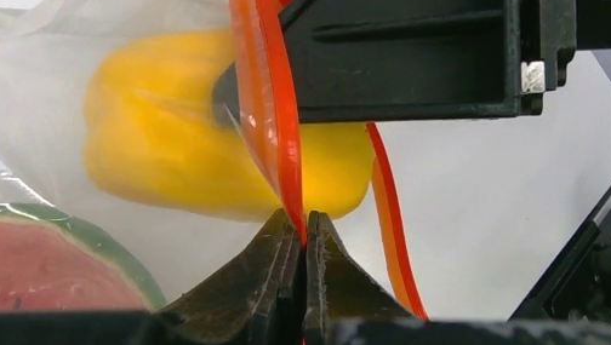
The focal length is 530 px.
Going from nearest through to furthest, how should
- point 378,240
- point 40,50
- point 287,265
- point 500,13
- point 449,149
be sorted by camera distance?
1. point 287,265
2. point 500,13
3. point 40,50
4. point 378,240
5. point 449,149

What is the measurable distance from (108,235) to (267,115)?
0.215 m

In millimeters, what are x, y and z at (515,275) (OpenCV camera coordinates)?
(195, 95, 480)

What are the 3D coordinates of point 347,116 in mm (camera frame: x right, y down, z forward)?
(12, -15, 145)

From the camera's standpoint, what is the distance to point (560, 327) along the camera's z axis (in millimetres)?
33

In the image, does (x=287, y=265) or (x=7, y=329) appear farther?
(x=287, y=265)

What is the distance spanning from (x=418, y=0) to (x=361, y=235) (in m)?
0.294

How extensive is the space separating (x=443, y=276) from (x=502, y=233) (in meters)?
0.091

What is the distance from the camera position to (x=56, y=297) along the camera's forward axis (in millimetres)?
291

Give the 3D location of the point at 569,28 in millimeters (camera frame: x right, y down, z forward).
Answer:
(69, -38, 134)

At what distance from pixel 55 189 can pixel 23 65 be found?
0.081 metres

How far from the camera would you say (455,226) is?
0.464 m

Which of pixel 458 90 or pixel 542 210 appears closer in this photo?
pixel 458 90

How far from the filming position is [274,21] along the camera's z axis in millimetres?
141

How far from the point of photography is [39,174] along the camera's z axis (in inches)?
12.28

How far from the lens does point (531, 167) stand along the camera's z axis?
54.2 cm

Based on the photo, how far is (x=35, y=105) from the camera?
32.0 cm

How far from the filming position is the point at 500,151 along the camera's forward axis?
525 millimetres

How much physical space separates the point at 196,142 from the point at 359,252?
0.258 m

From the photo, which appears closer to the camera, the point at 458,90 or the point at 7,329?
the point at 7,329

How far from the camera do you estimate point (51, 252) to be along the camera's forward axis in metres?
0.298

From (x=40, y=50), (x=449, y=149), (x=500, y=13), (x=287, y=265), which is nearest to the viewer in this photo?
(x=287, y=265)

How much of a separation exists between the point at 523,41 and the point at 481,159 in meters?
0.392
